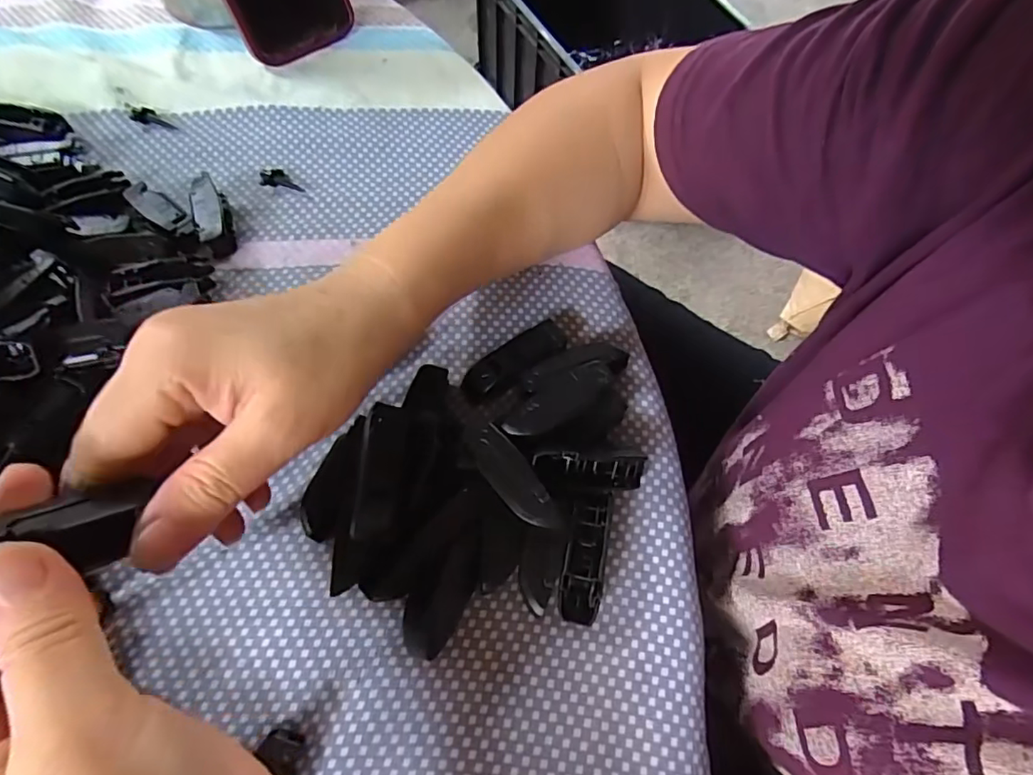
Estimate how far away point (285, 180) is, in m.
0.33
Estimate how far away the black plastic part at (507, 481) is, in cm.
23.1
